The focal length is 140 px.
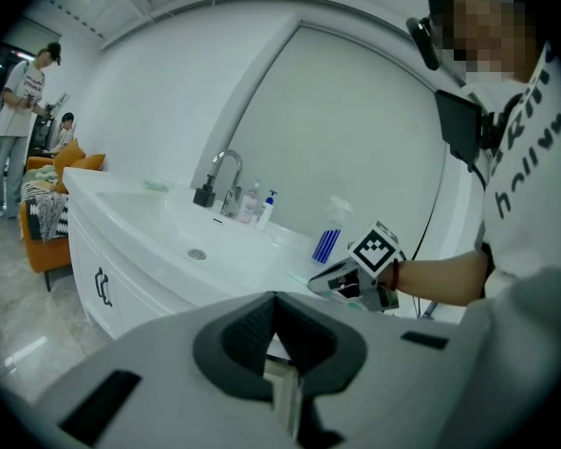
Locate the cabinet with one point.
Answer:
[102, 288]

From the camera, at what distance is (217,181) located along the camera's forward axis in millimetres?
817

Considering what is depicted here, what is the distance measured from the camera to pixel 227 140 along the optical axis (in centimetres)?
77.3

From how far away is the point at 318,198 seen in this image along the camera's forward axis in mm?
834

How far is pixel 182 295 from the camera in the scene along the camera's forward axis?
16.5cm

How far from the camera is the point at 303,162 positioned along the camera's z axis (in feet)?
2.64

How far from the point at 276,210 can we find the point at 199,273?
2.285ft

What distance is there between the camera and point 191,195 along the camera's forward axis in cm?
60.3

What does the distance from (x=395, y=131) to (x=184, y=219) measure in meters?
1.39

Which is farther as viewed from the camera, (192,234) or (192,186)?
(192,186)

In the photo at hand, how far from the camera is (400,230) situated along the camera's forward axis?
0.85 meters

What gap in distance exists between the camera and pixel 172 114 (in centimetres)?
60.0

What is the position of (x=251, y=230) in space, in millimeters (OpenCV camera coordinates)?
(-116, 23, 556)

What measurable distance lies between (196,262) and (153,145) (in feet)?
2.65

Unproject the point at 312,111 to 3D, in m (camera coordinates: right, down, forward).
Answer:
(0.208, -0.713, 0.756)

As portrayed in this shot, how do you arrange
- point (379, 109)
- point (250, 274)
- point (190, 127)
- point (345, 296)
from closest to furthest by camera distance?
1. point (345, 296)
2. point (250, 274)
3. point (190, 127)
4. point (379, 109)

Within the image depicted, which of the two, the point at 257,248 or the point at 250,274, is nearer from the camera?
the point at 250,274

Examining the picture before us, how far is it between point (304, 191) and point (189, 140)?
708 mm
